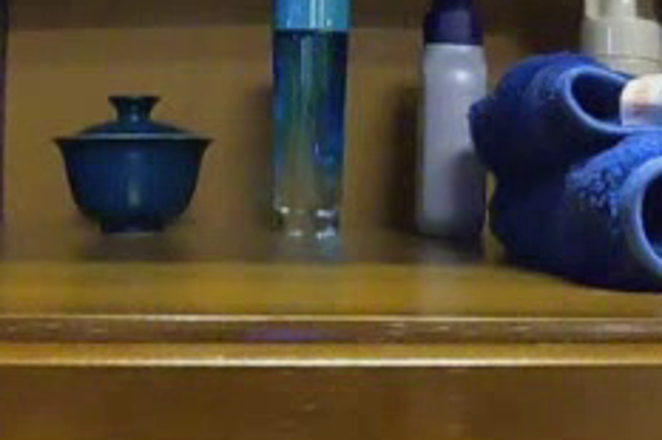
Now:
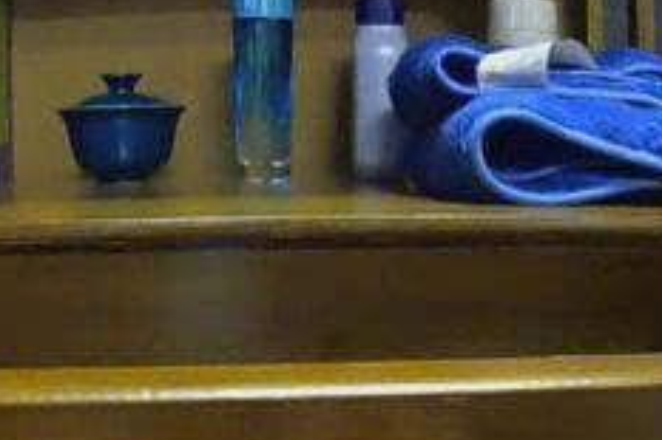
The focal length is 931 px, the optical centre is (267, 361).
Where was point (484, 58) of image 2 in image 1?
[627, 85]
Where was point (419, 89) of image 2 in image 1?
[530, 123]
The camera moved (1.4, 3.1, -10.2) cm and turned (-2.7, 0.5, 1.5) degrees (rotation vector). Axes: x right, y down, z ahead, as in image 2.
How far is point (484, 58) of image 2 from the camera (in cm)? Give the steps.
Match in image 1: (627, 85)
Lens distortion: too large to triangulate
Depth by eye ~ 34.7 cm
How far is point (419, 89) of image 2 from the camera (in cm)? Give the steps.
Match in image 1: (530, 123)
Lens distortion: too large to triangulate
Depth by eye ~ 36.7 cm
